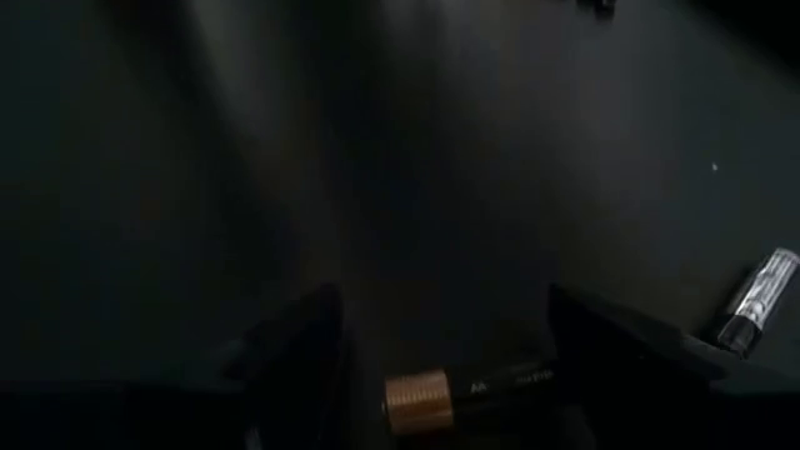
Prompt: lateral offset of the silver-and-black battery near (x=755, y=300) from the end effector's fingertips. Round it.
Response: right by 10 centimeters

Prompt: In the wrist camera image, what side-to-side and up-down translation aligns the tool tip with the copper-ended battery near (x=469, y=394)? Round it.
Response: right by 1 centimeter / down by 2 centimeters

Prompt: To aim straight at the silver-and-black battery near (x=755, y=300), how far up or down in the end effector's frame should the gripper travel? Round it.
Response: down by 1 centimeter

